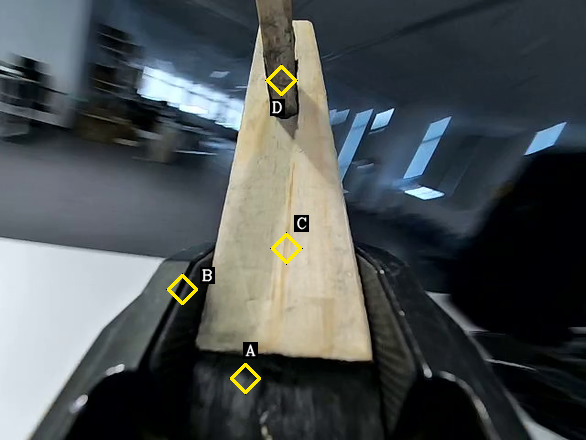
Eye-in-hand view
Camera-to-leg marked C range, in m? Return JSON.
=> {"answer_m": 0.078}
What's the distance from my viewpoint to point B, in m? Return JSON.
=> {"answer_m": 0.063}
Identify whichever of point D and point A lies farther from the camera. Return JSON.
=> {"answer": "point D"}
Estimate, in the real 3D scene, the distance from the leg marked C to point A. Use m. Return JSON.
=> {"answer_m": 0.033}
